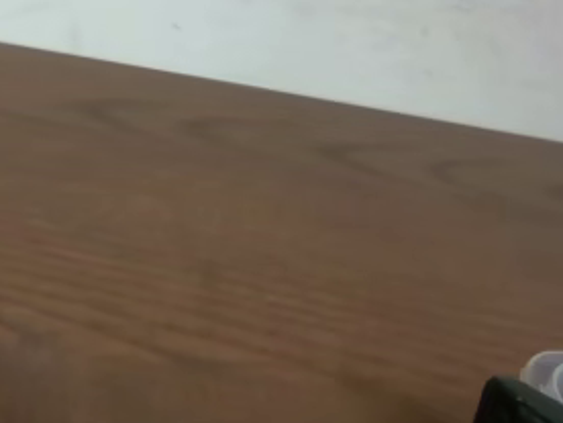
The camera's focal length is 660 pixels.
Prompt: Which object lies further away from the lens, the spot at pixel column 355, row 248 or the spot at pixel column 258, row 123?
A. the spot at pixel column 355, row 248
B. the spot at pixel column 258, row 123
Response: B. the spot at pixel column 258, row 123

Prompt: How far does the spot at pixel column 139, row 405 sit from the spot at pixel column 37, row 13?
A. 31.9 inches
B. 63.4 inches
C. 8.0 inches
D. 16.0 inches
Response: D. 16.0 inches

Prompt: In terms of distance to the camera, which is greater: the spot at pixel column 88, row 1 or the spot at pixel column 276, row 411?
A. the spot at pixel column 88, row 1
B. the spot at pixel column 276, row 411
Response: A. the spot at pixel column 88, row 1

